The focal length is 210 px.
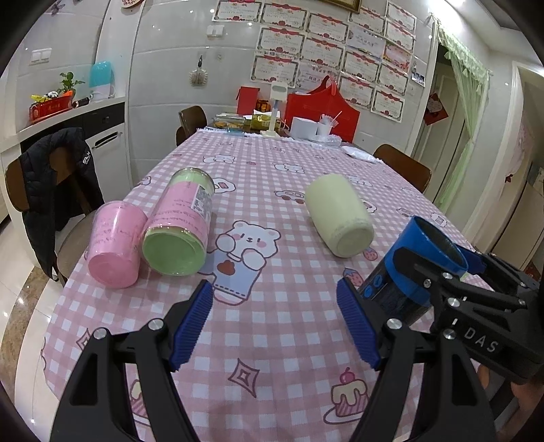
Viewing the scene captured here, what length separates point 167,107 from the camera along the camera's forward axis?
3.473 feet

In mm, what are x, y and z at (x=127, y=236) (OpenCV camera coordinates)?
(-135, 9, 159)

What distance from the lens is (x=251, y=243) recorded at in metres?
0.262

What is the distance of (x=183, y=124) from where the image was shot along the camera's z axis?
0.693m

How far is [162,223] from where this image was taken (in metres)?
0.161

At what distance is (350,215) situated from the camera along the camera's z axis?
0.235 m

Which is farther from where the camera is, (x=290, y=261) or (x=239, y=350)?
(x=290, y=261)

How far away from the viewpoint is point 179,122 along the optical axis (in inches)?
44.64

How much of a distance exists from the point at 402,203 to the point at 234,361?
544mm

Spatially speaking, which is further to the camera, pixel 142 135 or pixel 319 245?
pixel 142 135

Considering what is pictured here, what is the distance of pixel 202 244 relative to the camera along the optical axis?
179mm

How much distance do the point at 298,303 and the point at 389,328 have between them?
139 millimetres

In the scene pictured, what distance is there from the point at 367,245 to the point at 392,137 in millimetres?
1470

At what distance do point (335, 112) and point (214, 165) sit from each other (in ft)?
2.913

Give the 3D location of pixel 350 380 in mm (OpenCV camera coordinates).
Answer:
(66, 132, 136)

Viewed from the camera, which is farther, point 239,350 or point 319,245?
point 319,245

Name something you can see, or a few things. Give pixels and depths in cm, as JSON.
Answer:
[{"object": "checked pink tablecloth", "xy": [272, 170], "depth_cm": 47.6}, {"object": "pink label", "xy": [182, 223], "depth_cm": 16.8}, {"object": "pale yellow cup", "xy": [340, 216], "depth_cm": 23.9}, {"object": "pink cup", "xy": [114, 245], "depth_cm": 14.4}]

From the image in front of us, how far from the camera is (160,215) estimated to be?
170mm
